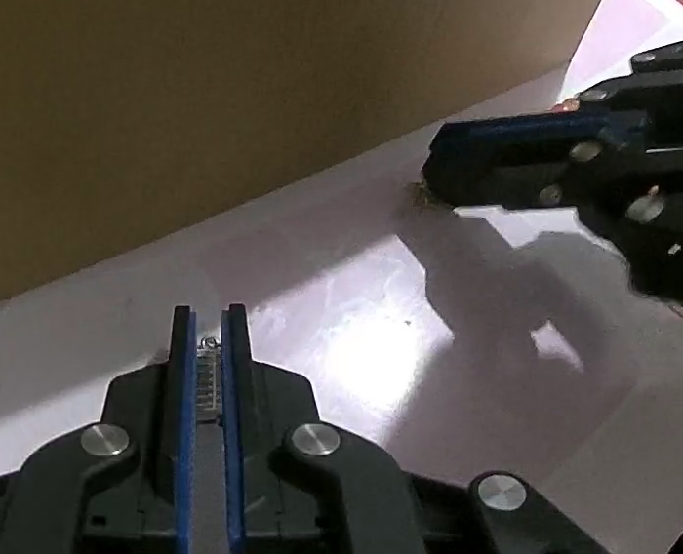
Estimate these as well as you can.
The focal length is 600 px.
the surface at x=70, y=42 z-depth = 3.1 in
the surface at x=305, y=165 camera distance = 6.3 in
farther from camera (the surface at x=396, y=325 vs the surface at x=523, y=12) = the surface at x=523, y=12
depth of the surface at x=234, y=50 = 4.2 in
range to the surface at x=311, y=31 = 4.5 in
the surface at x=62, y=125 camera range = 3.6 in
